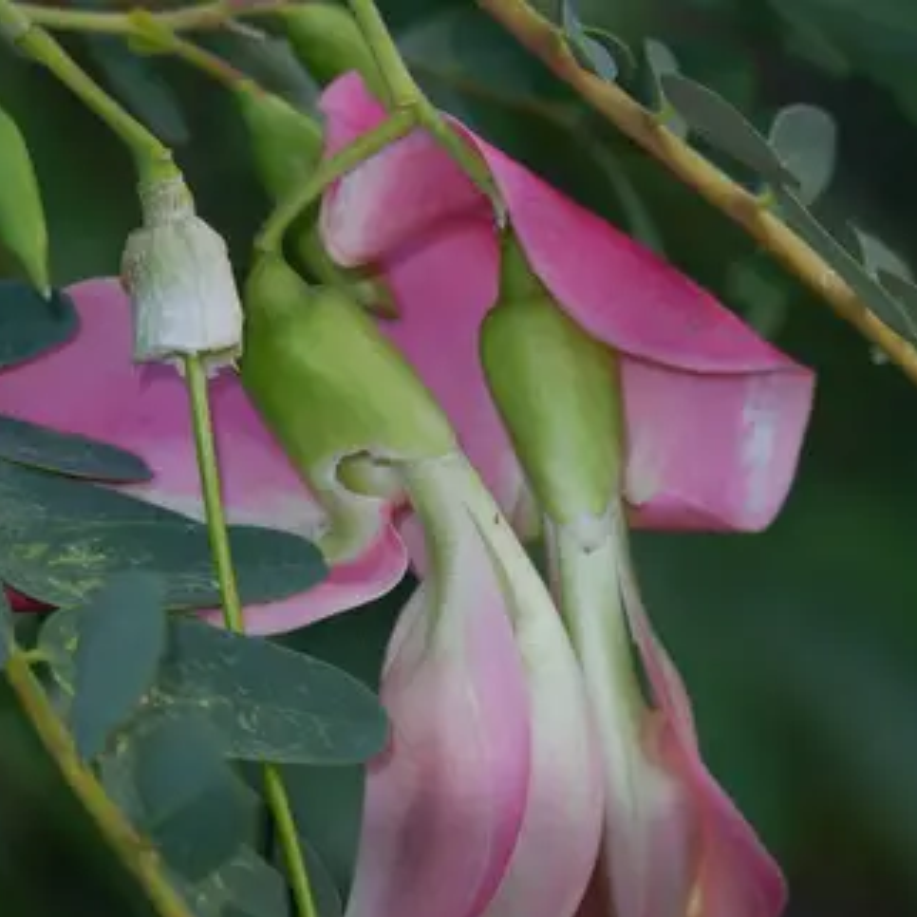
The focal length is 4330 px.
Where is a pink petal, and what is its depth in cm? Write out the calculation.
Position in the image: (545, 234)
Opposite edges: (328, 143), (807, 377)
Size in pixels = √((807 − 328)² + (377 − 143)²) = 533 px
Real size ≈ 2.5 cm
Depth = focal length × real size / size in pixels = 4330 × 2.5 / 533 = 20.3 cm
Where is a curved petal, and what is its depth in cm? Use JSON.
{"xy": [471, 784], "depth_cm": 19.0}
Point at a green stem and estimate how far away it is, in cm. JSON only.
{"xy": [234, 625], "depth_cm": 18.6}
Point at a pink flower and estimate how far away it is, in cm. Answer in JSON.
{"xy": [664, 479], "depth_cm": 20.7}
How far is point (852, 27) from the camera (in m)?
0.215
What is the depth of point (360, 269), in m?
0.204
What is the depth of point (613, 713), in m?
0.200
